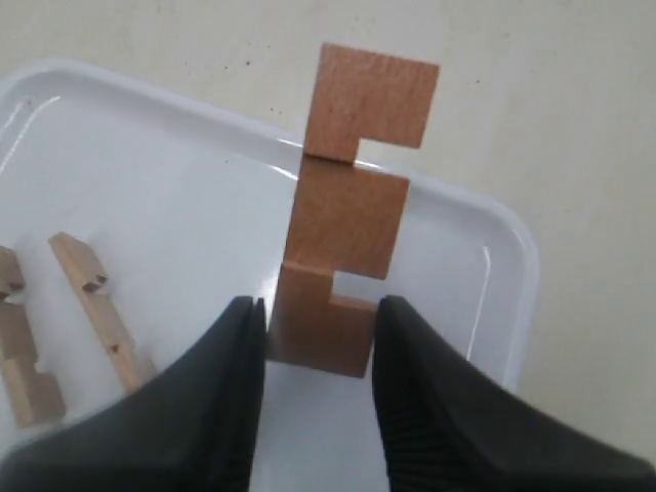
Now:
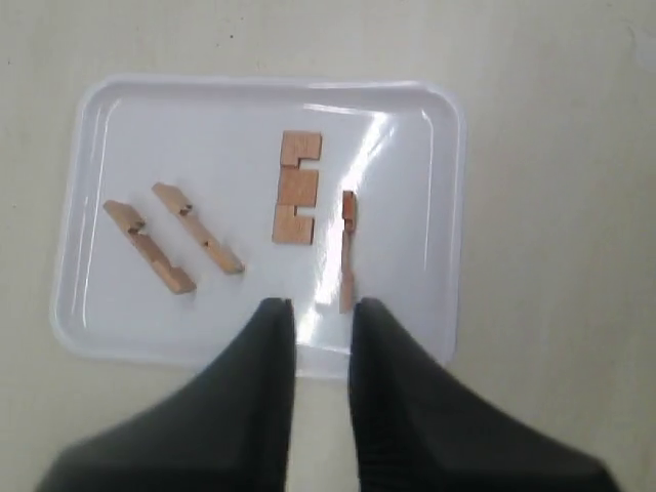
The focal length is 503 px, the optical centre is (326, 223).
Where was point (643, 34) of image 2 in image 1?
out of view
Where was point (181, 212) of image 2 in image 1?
[87, 287]
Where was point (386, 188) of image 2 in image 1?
hidden
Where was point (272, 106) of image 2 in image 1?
[274, 171]
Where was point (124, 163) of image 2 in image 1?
[27, 186]
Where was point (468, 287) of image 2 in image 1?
out of view
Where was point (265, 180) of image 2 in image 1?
[234, 274]
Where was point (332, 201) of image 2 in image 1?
hidden
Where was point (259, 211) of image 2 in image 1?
[210, 317]
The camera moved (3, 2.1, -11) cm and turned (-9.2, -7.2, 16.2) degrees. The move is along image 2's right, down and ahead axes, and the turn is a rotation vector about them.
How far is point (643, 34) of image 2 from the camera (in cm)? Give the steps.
Same point in image 1: out of view, so can't triangulate
Estimated depth ≈ 30.4 cm
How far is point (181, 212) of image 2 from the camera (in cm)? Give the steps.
Same point in image 1: (87, 287)
Lens distortion: small
With the camera's turn undone = (87, 287) rotated by (9.2, 7.2, -16.2) degrees = (177, 257)
Parallax in y = 257 − 212 = 45 px
Pixels from centre = 257 − 223 = 34 px
Depth = (focal length × move down − pixels from centre × move ahead) ÷ parallax = (503 × 2.1 − 34 × (-11)) ÷ 45 = (1056.3 − (-374)) ÷ 45 = 1430.3 ÷ 45 = 31.8 cm
